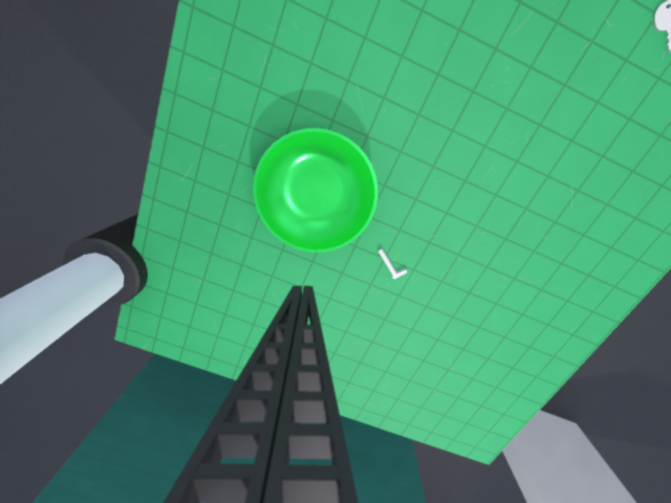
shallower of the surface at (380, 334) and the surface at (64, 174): The surface at (380, 334).
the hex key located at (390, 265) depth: 0.381 metres.
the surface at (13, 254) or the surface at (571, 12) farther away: The surface at (13, 254).
